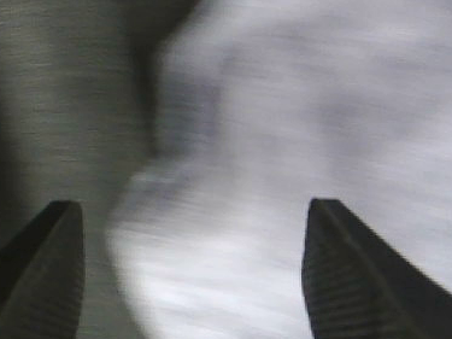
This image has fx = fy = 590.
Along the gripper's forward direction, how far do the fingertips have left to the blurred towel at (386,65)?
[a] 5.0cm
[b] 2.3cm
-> a
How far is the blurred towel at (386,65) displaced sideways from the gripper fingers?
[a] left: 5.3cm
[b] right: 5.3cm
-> b
